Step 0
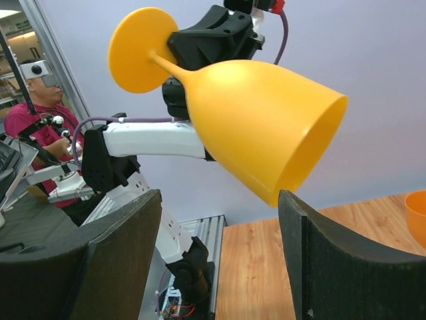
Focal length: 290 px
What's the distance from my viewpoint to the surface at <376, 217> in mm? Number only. 728
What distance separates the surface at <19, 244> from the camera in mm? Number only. 2724
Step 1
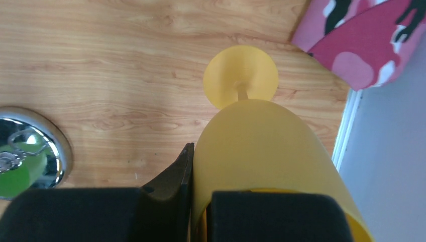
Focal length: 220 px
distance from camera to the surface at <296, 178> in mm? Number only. 73
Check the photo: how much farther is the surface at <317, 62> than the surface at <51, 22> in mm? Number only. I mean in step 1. 68
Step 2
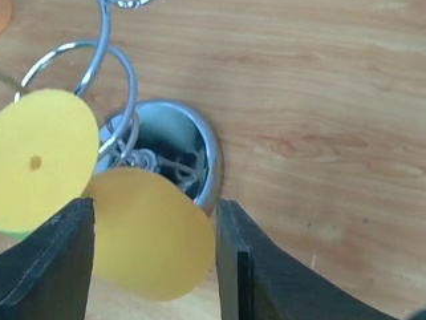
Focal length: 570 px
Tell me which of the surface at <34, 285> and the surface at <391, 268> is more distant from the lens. surface at <391, 268>
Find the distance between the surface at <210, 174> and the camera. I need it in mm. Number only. 511
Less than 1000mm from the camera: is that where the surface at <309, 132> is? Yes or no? Yes.
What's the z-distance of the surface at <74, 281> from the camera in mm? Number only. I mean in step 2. 117
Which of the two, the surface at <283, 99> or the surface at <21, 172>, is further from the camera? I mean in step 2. surface at <283, 99>
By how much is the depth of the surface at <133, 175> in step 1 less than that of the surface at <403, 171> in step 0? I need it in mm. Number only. 445
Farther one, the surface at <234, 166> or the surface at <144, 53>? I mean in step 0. surface at <144, 53>
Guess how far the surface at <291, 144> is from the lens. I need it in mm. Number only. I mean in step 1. 87
